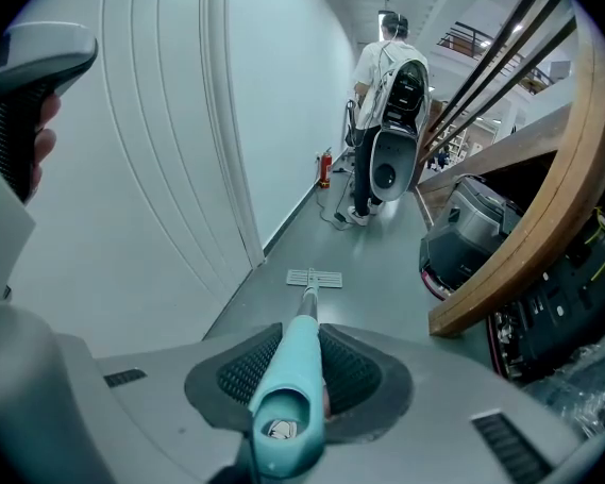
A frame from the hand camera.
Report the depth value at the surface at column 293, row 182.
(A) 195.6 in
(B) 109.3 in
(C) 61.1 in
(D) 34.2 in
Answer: C
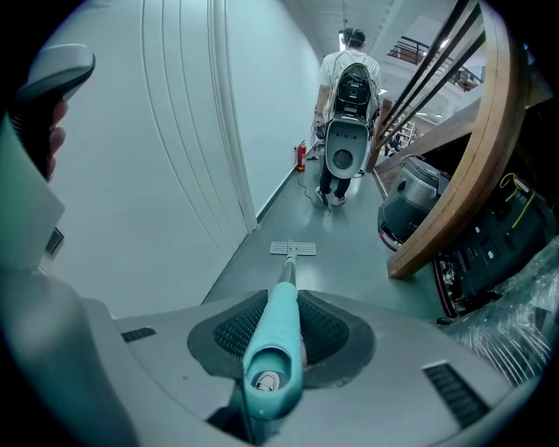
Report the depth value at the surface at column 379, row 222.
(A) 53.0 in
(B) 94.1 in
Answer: A
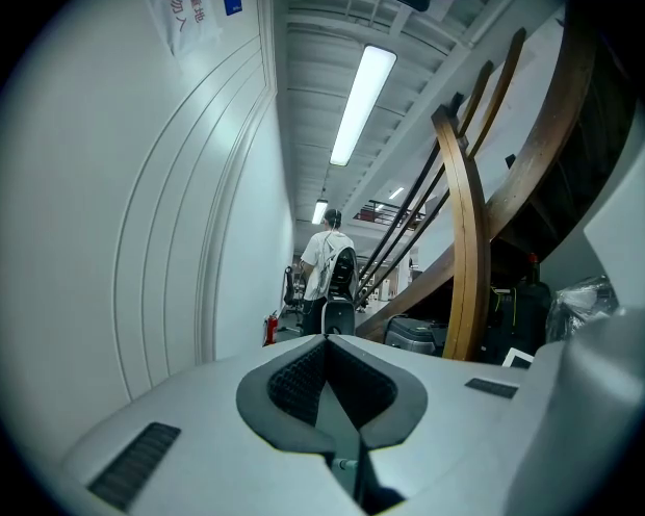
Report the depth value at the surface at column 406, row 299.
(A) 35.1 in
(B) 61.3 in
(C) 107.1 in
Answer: B
